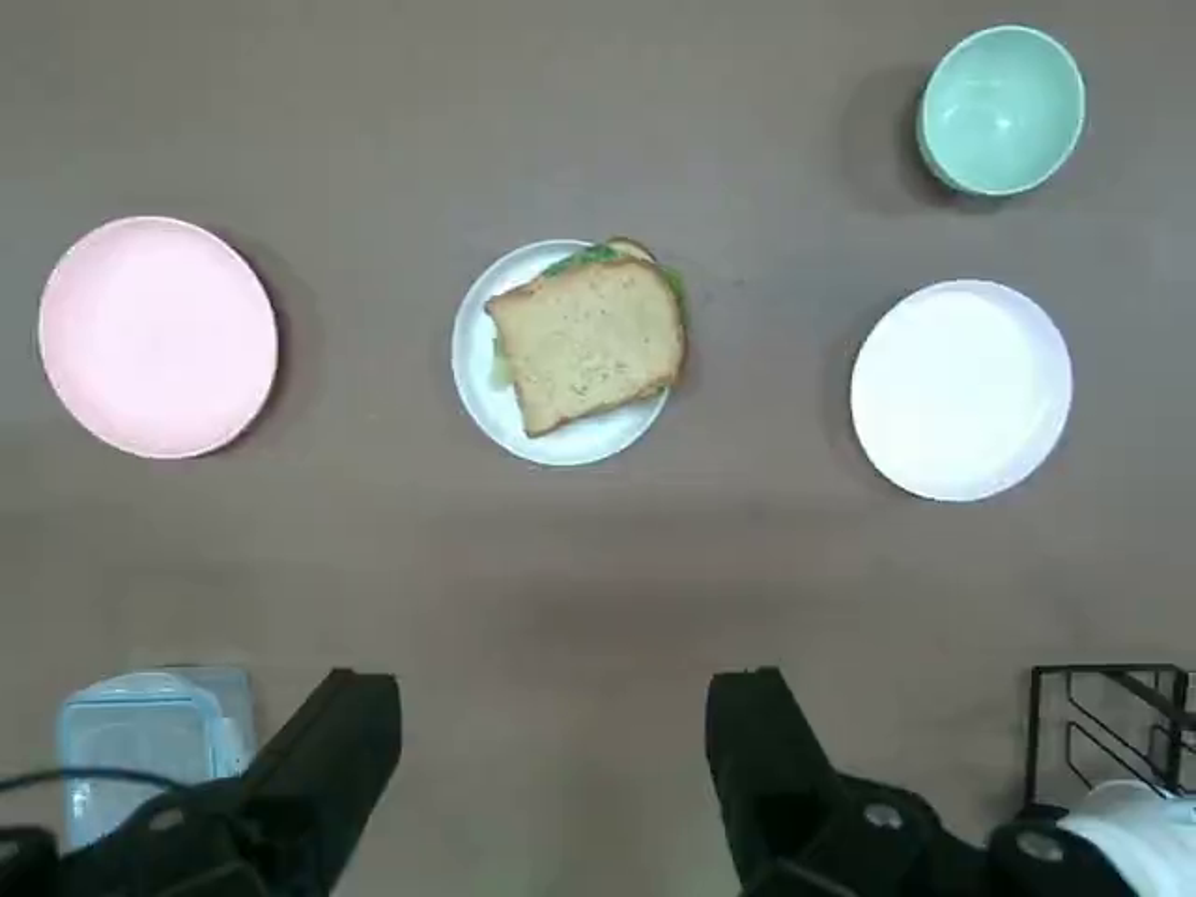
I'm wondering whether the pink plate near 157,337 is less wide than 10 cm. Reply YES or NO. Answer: NO
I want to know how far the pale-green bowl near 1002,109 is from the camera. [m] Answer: 0.572 m
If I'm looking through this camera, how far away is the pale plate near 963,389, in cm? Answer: 61.2 cm
